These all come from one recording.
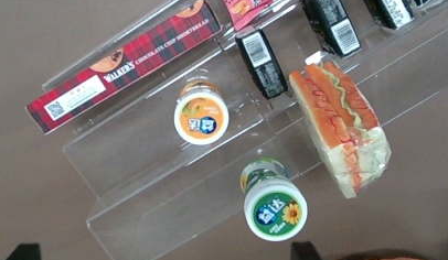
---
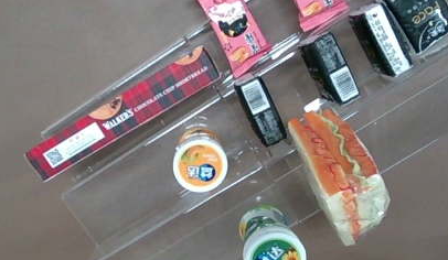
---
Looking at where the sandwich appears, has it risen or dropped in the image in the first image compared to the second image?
risen
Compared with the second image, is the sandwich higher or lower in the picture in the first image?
higher
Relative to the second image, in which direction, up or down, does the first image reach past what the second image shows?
down
